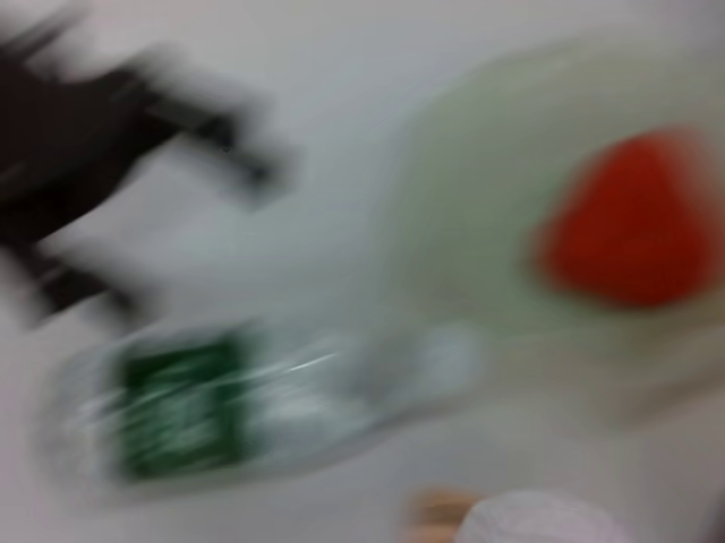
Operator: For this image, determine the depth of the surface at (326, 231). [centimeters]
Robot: 42.3 centimeters
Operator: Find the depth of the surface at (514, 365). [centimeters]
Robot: 36.4 centimeters
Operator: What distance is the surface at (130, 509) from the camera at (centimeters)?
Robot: 31.4 centimeters
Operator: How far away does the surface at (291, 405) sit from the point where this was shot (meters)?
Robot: 0.347 meters
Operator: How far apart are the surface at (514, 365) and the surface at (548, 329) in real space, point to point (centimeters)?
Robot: 3.2 centimeters
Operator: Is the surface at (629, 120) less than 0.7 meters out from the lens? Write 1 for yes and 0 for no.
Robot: 1
